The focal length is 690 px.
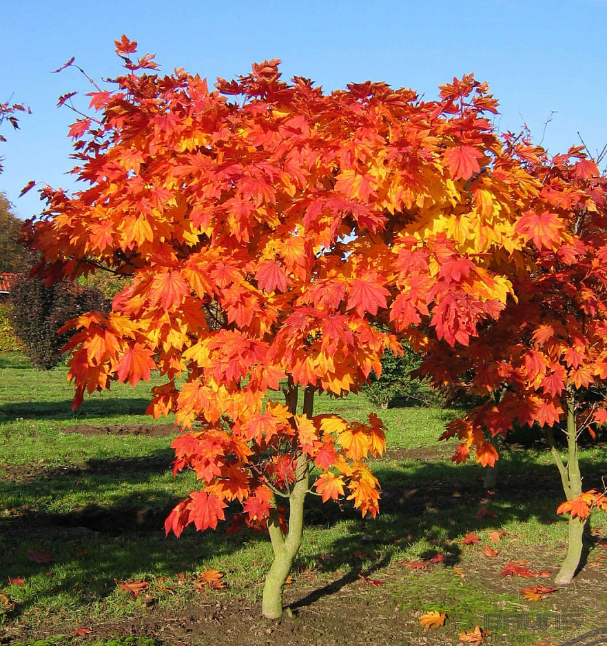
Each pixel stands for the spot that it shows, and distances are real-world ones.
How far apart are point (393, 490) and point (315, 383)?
5.69 m

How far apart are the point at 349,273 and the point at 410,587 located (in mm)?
2852

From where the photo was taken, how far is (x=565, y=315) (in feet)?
15.9

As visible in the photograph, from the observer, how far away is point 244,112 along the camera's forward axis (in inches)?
147

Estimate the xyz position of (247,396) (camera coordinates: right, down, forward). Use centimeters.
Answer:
(-29, 39, 363)

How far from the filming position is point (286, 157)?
359 centimetres

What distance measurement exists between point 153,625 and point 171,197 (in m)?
2.73

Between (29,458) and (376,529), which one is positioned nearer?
(376,529)

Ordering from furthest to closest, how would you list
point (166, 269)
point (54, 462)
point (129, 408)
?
point (129, 408), point (54, 462), point (166, 269)

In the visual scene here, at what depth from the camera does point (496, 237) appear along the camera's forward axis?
359cm

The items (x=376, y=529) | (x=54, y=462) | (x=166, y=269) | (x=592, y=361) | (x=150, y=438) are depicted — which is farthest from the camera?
(x=150, y=438)

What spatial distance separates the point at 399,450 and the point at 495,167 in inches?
320

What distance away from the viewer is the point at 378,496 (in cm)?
414

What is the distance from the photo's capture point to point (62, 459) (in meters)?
9.78

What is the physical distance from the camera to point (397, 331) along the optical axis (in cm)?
383

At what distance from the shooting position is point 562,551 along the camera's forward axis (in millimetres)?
6431

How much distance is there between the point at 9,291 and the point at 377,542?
15.8m

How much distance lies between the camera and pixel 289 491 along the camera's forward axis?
4.50 meters

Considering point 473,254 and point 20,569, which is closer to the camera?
point 473,254

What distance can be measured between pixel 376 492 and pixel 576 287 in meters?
1.99

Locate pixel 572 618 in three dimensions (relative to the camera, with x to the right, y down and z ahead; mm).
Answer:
(1857, 2042, 4757)

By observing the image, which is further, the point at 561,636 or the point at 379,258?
the point at 561,636

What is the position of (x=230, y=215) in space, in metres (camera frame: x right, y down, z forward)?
(-0.36, -0.53, 3.39)
